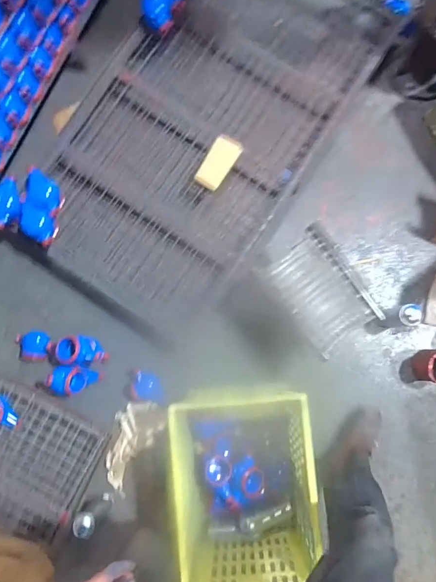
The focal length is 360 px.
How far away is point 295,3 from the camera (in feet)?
4.064

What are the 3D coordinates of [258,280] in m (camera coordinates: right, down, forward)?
(0.109, -0.024, 0.968)

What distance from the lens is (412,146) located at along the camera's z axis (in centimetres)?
126.4

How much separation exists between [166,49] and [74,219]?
0.596 meters

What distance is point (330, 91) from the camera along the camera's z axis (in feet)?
3.919

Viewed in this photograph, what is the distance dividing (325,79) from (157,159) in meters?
0.588

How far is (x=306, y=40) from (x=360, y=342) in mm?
947

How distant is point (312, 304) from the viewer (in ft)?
3.056

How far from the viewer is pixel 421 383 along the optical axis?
3.768 feet

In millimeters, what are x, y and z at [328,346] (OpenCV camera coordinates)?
(288, 146, 916)

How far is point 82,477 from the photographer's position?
1031 millimetres

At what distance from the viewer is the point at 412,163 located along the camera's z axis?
4.202ft

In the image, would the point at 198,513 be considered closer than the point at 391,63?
Yes

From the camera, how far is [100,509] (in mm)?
1088

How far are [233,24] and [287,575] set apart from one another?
1593 millimetres

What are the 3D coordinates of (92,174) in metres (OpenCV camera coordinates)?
(-0.389, -0.357, 1.171)

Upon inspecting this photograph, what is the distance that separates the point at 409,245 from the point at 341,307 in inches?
17.31

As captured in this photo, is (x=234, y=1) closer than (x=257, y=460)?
No

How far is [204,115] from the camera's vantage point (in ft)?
3.829

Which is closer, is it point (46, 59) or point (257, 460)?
point (257, 460)

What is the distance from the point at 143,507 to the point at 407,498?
33.46 inches
